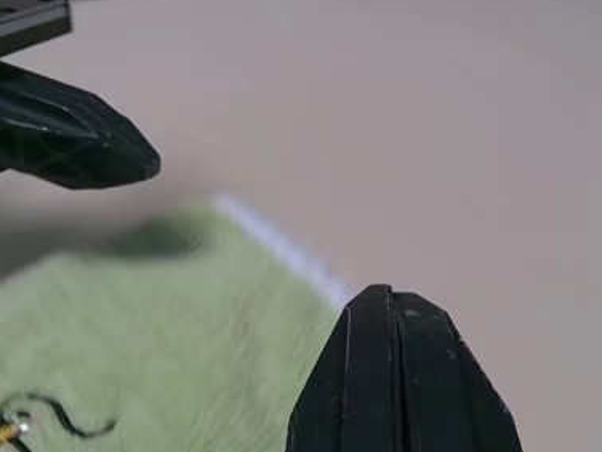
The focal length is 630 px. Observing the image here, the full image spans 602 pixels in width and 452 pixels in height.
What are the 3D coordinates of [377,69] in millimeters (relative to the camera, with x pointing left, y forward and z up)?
(-52, 429, 105)

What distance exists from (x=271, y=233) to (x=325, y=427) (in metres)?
0.19

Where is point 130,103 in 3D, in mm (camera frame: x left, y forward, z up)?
(104, 392, 74)

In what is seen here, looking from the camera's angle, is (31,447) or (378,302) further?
(31,447)

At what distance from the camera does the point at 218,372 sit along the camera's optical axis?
0.653 ft

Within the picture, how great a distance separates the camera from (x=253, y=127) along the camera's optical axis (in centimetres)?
36.1

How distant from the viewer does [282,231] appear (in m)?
0.28

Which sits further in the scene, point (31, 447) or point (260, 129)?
point (260, 129)

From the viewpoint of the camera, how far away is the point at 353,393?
0.295 feet

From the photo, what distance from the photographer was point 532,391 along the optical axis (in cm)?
20.0

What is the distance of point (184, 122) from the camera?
1.212ft

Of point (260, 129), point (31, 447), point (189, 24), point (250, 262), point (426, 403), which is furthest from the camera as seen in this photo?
point (189, 24)

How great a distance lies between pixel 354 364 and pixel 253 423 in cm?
9.4

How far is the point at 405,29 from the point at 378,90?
0.12 m

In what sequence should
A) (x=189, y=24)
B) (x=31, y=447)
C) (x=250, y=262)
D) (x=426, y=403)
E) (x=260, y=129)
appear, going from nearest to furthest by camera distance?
(x=426, y=403)
(x=31, y=447)
(x=250, y=262)
(x=260, y=129)
(x=189, y=24)

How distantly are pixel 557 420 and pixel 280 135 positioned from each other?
21.6 centimetres

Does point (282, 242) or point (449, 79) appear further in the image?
point (449, 79)

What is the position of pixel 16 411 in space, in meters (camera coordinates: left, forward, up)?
(0.088, 0.195, -0.057)

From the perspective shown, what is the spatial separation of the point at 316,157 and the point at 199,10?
0.922 ft

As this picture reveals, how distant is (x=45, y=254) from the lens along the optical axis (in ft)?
0.88

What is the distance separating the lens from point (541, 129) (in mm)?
350

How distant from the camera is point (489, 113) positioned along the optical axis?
37.0 centimetres

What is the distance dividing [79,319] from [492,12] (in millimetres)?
440
